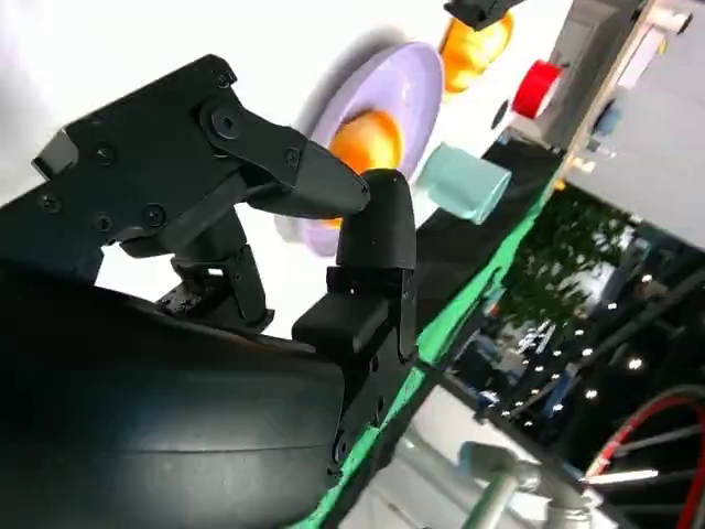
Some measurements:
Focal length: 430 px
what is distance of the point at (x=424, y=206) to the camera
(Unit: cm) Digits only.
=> 66
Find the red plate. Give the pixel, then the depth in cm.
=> not found
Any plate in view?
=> yep
